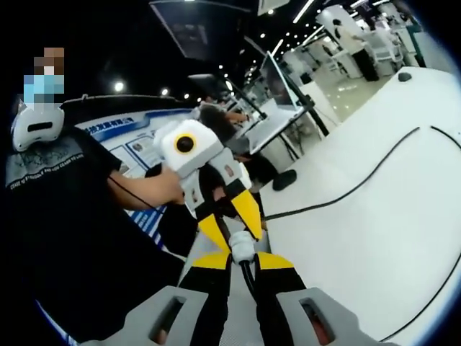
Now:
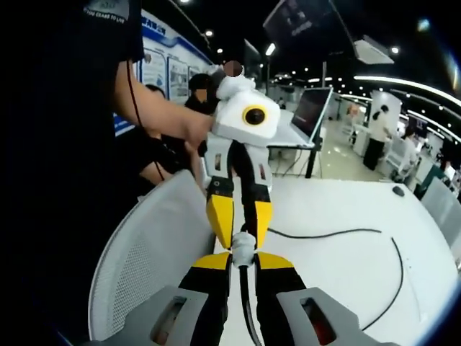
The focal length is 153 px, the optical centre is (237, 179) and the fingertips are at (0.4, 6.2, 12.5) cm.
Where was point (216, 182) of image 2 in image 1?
[197, 211]
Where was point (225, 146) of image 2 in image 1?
[194, 179]
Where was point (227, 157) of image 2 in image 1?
[200, 185]
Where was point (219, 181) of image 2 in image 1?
[198, 209]
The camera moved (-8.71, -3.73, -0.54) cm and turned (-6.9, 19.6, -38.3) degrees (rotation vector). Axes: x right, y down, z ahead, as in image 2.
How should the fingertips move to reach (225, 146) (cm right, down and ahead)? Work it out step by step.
Same point in image 1: (194, 179)
Lens distortion: small
Without the rotation = (194, 179) rotated by (6.9, -19.6, 38.3) degrees = (150, 109)
Disparity in x = 150 − 225 = -75 px
Pixels from centre = 150 − 237 = -87 px
Depth = (focal length × move right − pixels from centre × move ahead) ÷ disparity = (153 × (-8.71) − (-87) × (-0.54)) ÷ (-75) = (-1332.63 − 46.98) ÷ (-75) = -1379.61 ÷ (-75) = 18.4 cm
Right of the camera = (x − centre x) × depth ÷ focal length = (225 − 237) × 18.4 ÷ 153 = -1.4 cm
Down from the camera = (y − centre y) × depth ÷ focal length = (146 − 179) × 18.4 ÷ 153 = -4.0 cm
Offset = (right, down, depth) − fingertips = (-1.4, -4.0, 18.4) − (0.4, 6.2, 12.5) = (-1.8, -10.2, 5.9) cm
Is that point where the fingertips would close? no
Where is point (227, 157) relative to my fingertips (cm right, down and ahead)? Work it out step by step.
Same point in image 1: (200, 185)
Lens distortion: small
Without the rotation = (200, 185) rotated by (6.9, -19.6, 38.3) degrees = (152, 120)
Disparity in x = 152 − 227 = -75 px
Pixels from centre = 152 − 237 = -85 px
Depth = (focal length × move right − pixels from centre × move ahead) ÷ disparity = (153 × (-8.71) − (-85) × (-0.54)) ÷ (-75) = (-1332.63 − 45.9) ÷ (-75) = -1378.53 ÷ (-75) = 18.4 cm
Right of the camera = (x − centre x) × depth ÷ focal length = (227 − 237) × 18.4 ÷ 153 = -1.2 cm
Down from the camera = (y − centre y) × depth ÷ focal length = (157 − 179) × 18.4 ÷ 153 = -2.6 cm
Offset = (right, down, depth) − fingertips = (-1.2, -2.6, 18.4) − (0.4, 6.2, 12.5) = (-1.6, -8.8, 5.9) cm
Is that point where the fingertips would close? no
